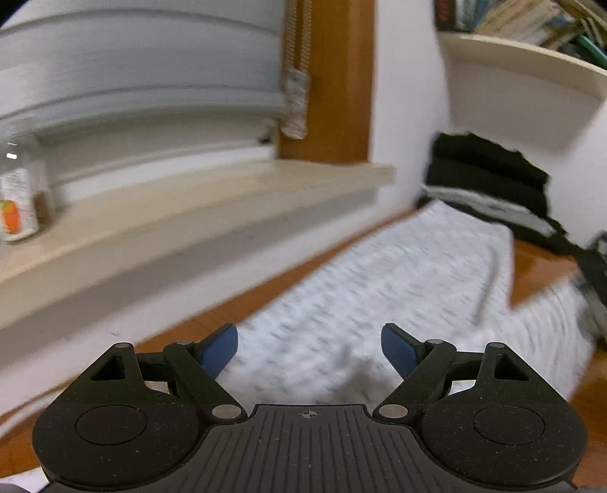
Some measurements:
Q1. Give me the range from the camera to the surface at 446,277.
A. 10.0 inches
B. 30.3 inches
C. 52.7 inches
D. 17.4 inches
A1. A

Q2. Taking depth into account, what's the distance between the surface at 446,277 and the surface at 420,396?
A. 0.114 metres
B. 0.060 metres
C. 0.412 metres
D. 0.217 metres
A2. D

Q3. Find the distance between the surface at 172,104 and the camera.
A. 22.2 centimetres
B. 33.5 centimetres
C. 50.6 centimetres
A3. A

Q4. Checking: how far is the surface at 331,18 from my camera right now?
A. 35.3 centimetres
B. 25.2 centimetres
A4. B

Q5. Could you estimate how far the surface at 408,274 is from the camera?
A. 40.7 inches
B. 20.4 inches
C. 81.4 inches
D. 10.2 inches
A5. D

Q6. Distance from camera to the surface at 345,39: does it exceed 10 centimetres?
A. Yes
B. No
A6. A

